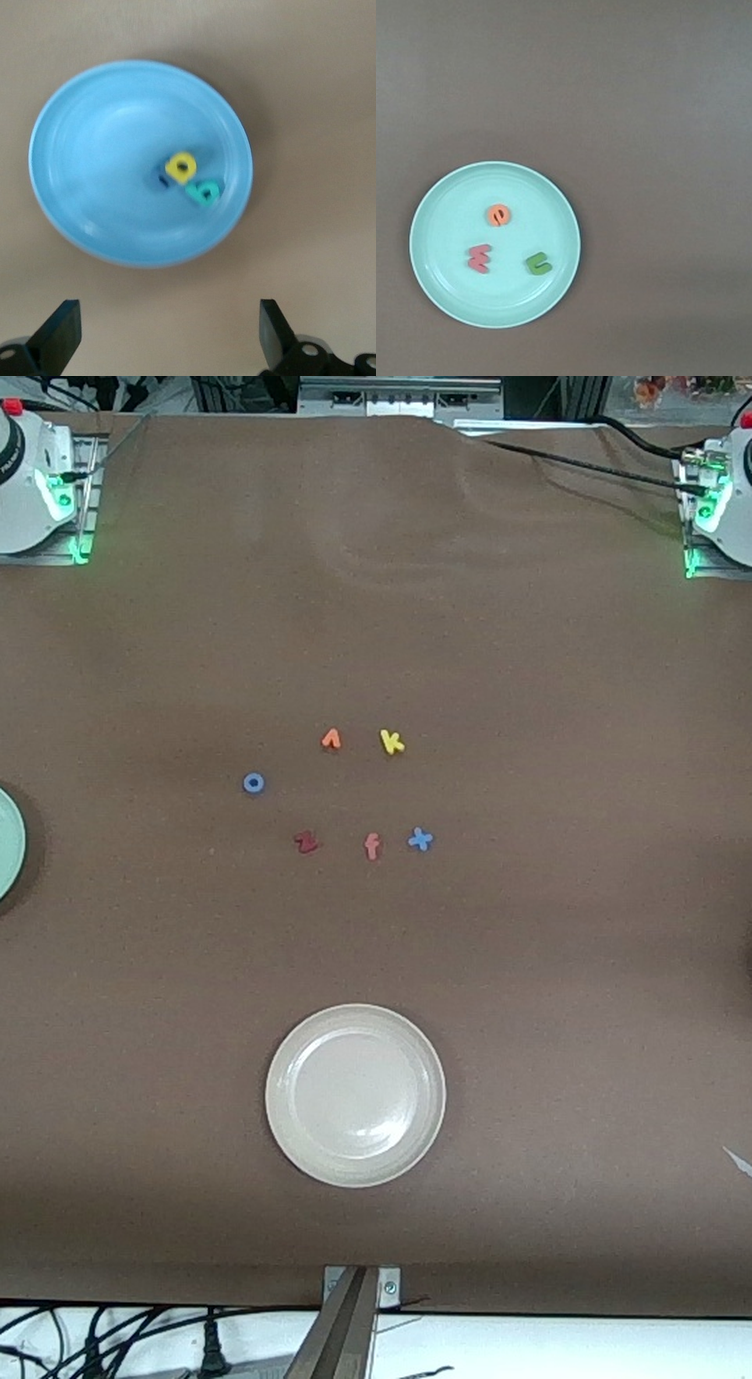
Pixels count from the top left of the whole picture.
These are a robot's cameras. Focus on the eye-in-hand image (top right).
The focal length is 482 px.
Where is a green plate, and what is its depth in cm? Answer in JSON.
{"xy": [444, 281], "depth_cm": 58.5}
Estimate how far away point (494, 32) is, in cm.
54.2
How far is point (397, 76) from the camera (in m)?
0.553
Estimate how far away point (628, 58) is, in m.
0.545
